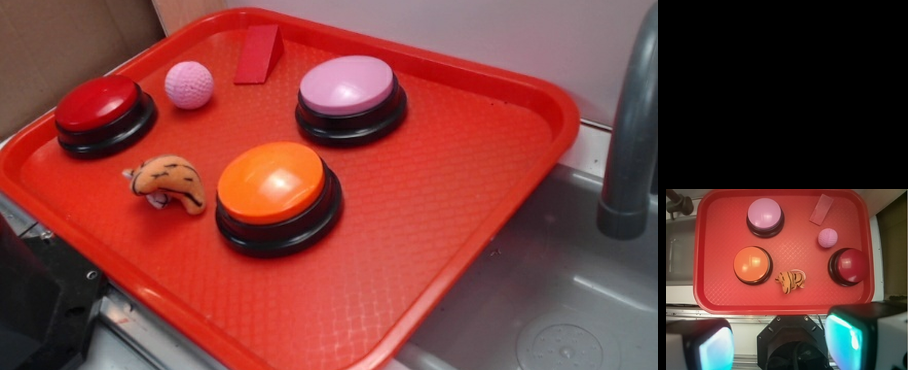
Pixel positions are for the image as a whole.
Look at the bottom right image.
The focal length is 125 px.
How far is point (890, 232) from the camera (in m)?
0.28
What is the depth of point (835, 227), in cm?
29.6
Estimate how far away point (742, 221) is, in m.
0.29
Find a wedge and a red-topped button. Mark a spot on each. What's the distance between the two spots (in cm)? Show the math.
Wedge: at (821, 209), depth ~ 28.1 cm
Red-topped button: at (851, 265), depth ~ 25.5 cm
Gap in the image plane ~ 14.2 cm
Depth gap = 28.1 - 25.5 = 2.6 cm
Total distance = sqrt(gap in the image plane**2 + depth gap**2) = sqrt(14.2**2 + 2.6**2) = 14.4 cm
